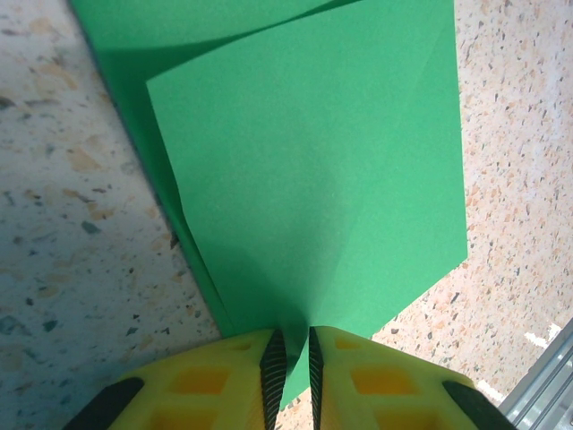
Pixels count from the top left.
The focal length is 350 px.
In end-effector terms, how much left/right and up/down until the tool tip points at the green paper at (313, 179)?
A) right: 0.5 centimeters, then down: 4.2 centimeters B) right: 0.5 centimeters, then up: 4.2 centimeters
B
